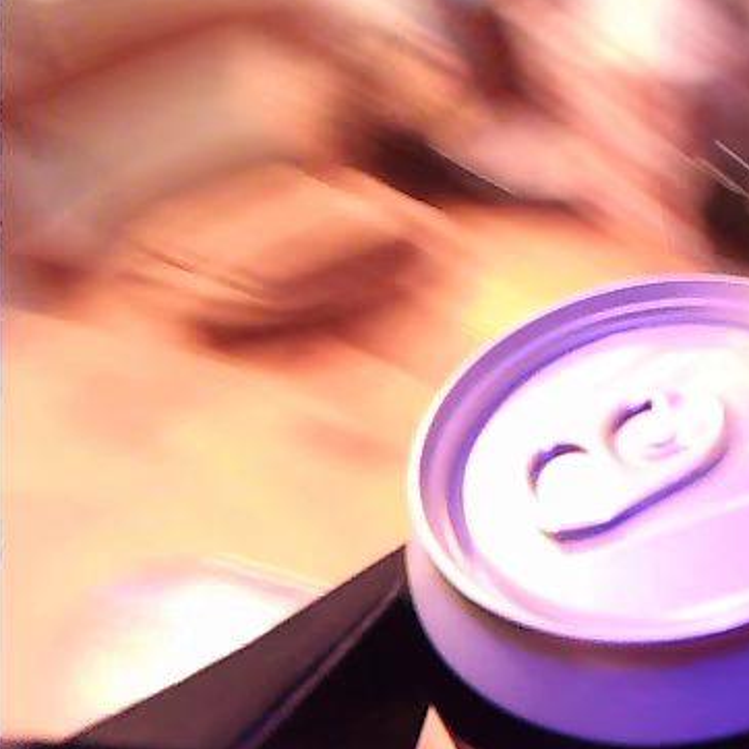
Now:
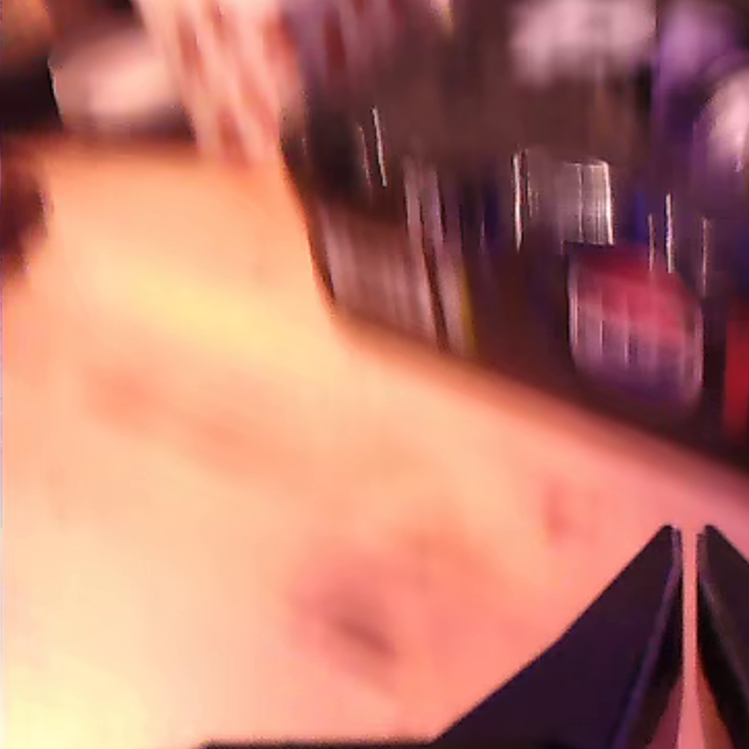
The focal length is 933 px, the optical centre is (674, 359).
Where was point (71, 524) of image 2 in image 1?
hidden
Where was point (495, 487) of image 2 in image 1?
out of view
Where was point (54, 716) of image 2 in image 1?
hidden
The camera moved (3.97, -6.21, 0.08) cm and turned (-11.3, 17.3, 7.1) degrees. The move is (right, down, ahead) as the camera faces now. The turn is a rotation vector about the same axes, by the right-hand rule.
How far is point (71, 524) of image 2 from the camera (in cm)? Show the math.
Match in image 1: hidden, so can't triangulate
Depth ≈ 39.4 cm
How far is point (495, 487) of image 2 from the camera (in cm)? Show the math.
Match in image 1: out of view, so can't triangulate
Depth ≈ 39.7 cm
